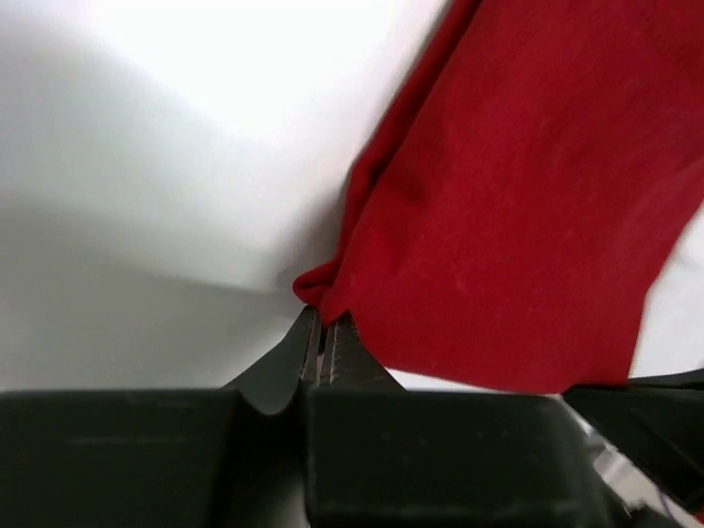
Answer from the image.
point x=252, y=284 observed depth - 0.145 metres
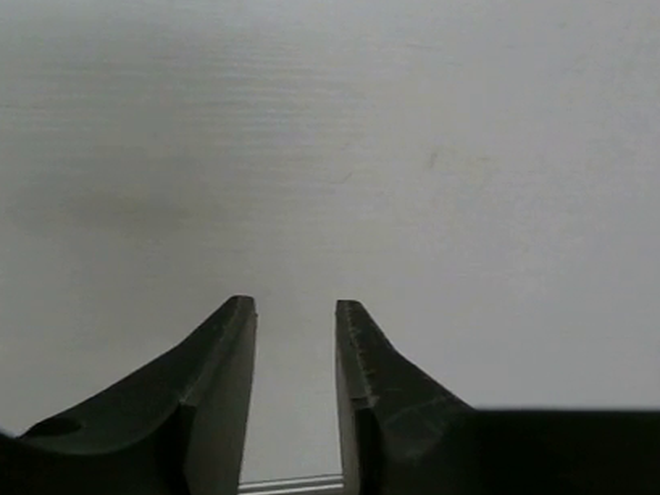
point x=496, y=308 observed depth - 0.339 metres
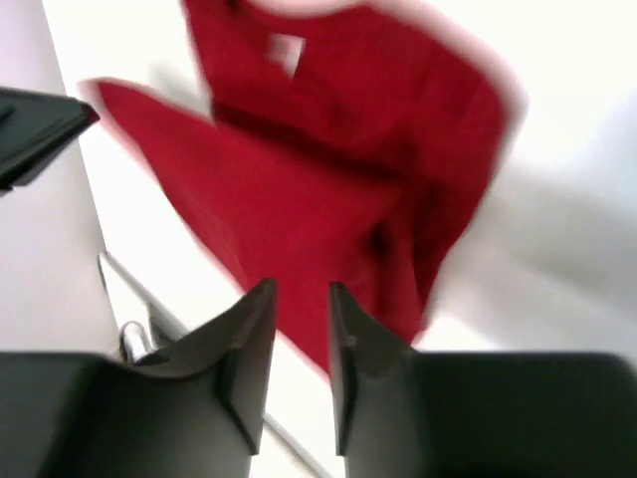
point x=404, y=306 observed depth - 0.254 metres
